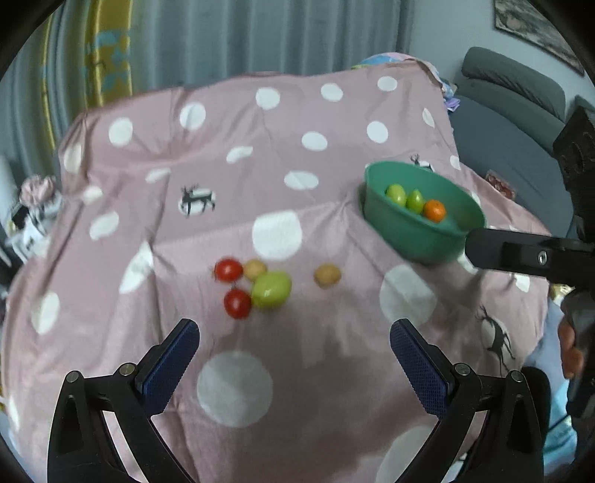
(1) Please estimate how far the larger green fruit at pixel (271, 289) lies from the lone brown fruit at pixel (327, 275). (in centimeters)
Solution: 6.5 centimeters
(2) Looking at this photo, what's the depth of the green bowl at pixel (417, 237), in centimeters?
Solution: 24.9 centimeters
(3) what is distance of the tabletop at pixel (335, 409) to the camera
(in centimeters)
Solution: 16.0 centimeters
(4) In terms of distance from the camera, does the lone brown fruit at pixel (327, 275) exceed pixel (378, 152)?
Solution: nope
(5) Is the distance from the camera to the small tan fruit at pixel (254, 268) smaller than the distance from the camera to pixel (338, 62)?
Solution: yep
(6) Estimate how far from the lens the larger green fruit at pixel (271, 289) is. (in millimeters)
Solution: 218 millimeters
